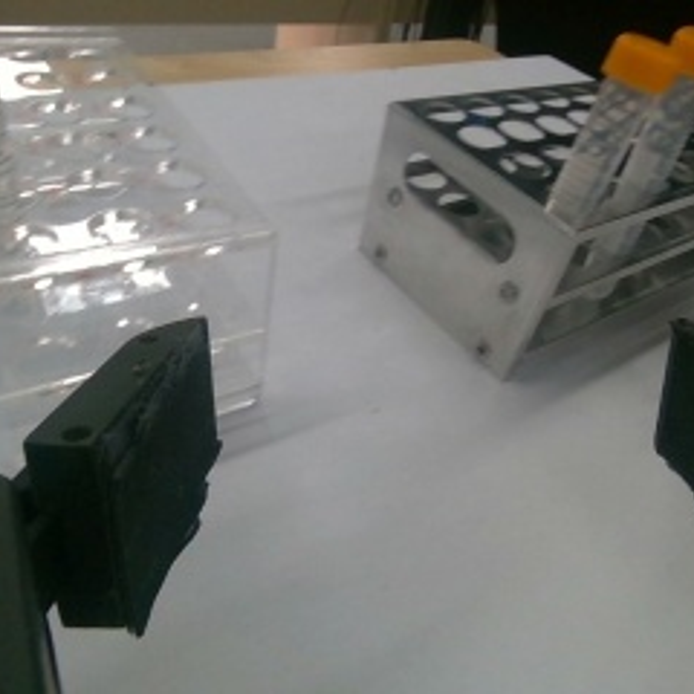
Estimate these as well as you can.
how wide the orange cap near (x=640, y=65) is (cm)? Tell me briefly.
2.0 cm wide.
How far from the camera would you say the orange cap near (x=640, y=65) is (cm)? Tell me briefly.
Maybe 18.7 cm.
